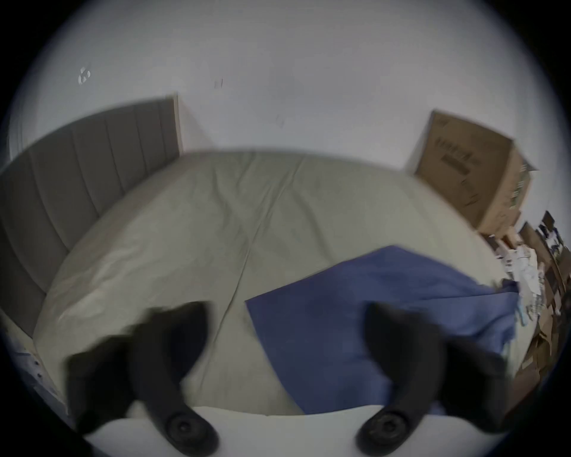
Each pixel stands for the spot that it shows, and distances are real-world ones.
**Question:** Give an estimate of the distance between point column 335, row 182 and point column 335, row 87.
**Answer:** around 0.582 m

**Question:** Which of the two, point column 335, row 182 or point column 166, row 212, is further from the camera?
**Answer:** point column 335, row 182

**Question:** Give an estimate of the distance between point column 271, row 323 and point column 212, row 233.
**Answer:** around 0.206 m

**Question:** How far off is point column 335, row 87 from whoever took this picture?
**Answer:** around 0.639 m

